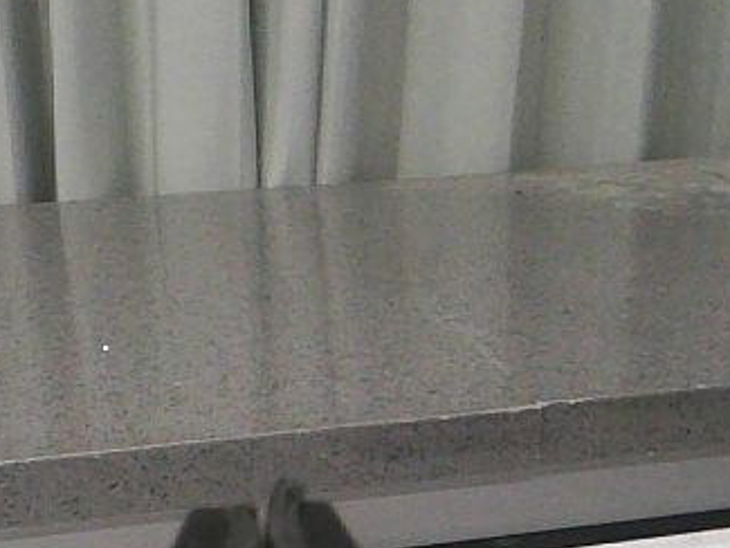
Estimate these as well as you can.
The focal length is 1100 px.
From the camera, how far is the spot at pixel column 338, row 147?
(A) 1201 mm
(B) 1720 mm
(A) 1201 mm
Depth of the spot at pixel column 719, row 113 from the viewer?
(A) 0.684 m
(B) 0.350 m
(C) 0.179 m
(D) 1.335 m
(D) 1.335 m
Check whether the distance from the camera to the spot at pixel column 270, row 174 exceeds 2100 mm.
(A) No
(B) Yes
(A) No
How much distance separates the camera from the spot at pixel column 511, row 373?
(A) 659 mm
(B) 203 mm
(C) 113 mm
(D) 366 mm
(A) 659 mm
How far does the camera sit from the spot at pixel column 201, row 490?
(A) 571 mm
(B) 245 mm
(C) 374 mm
(A) 571 mm
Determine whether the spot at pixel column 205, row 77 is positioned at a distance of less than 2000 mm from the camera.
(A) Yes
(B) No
(A) Yes
